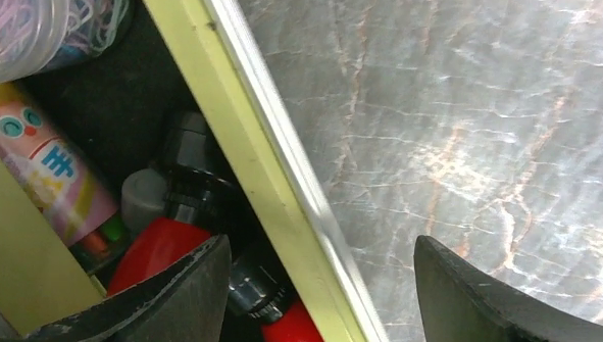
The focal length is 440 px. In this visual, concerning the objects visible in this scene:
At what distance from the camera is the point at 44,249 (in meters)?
0.143

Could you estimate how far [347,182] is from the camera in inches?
8.50

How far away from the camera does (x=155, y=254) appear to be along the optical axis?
0.156m

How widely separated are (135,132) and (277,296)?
9.6cm

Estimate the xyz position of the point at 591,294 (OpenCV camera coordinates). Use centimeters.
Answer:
(15.3, 6.5, 21.9)

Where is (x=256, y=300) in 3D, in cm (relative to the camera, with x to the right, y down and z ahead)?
(-1.8, 5.3, 18.0)

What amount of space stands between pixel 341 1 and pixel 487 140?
0.089 meters

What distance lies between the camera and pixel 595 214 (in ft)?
0.662

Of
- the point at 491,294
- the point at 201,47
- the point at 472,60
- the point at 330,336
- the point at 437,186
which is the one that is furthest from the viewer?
the point at 437,186

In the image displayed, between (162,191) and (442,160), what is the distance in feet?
0.408

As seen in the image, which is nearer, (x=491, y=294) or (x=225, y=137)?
(x=491, y=294)

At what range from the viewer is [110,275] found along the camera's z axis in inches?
7.29

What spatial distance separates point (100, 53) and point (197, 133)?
0.054 metres

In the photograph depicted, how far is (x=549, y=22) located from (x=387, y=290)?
0.493ft

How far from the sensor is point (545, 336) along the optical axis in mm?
65

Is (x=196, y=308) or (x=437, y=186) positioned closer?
(x=196, y=308)

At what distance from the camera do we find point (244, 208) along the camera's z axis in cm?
17.5

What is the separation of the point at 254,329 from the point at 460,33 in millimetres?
182

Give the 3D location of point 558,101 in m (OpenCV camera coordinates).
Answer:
(0.111, -0.030, 0.185)

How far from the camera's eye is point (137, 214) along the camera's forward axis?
0.582ft

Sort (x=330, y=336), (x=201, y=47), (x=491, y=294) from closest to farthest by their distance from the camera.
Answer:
(x=491, y=294) < (x=201, y=47) < (x=330, y=336)

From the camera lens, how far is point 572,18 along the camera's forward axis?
172 millimetres
